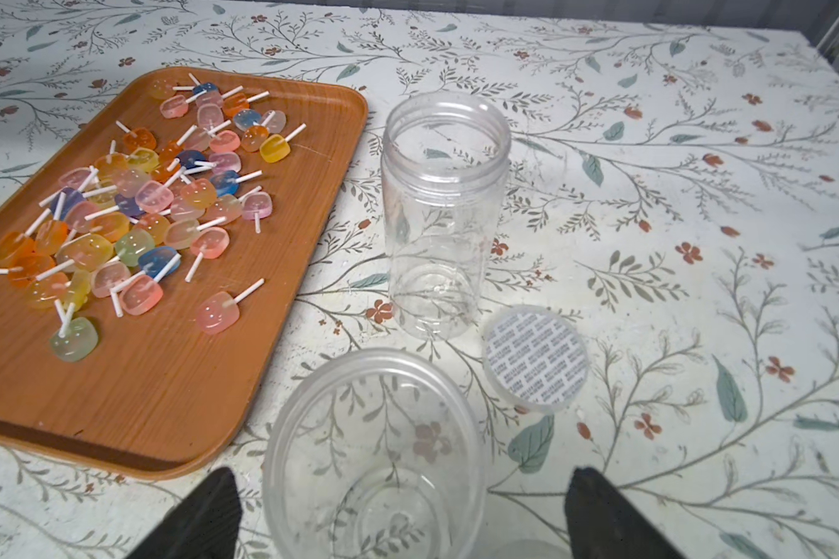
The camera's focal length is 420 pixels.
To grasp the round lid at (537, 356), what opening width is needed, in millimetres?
56 mm
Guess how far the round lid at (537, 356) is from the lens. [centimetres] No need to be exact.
22 cm
